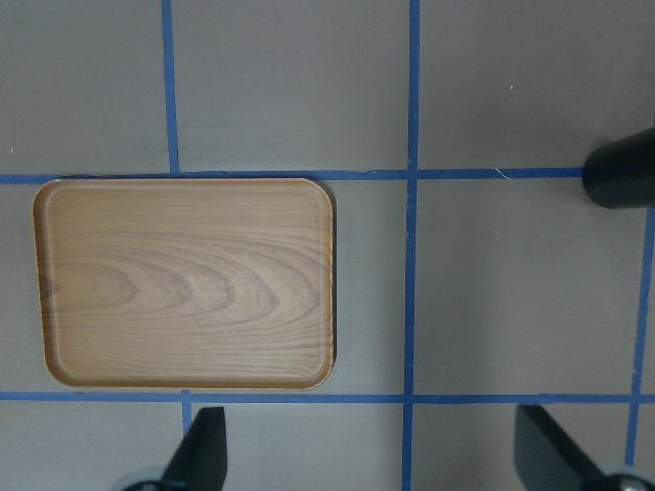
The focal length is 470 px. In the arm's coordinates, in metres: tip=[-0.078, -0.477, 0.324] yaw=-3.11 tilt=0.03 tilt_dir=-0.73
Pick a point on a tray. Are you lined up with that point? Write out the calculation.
Tray: at (178, 281)
Going straight down, the gripper lands at: (351, 271)
Offset right in the image ≈ -0.183 m
Offset up in the image ≈ -0.007 m
Image right, in the arm's axes = (cos(yaw), sin(yaw)) = (cos(-3.11), sin(-3.11)) = (-1.000, -0.032)
Image up, in the arm's axes = (-sin(yaw), cos(yaw)) = (0.032, -1.000)
Move = offset right × image right + offset up × image up = -0.183 × (-1.000, -0.032) + (-0.007) × (0.032, -1.000) = (0.183, 0.013) m
New position = tip + move = (-0.078, -0.477) + (0.183, 0.013) = (0.105, -0.464) m
Distance to move = √(0.183² + 0.013²) = 0.183 m
Lined up (within 0.02 m)? 0.183 ≥ 0.02, so no
